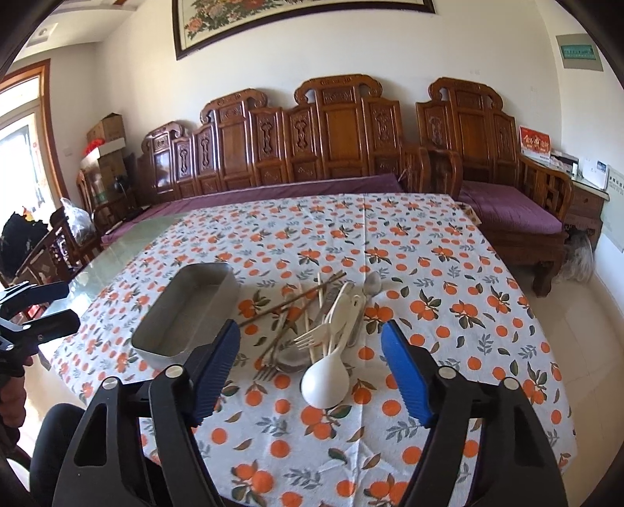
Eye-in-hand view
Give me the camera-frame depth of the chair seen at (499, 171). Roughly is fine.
Around 105 cm

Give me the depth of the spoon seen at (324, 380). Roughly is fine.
Around 24 cm

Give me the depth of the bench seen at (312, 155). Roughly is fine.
Around 133 cm

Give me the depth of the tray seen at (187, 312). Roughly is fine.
Around 39 cm

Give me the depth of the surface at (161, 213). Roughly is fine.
Around 139 cm

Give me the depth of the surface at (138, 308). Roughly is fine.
Around 42 cm

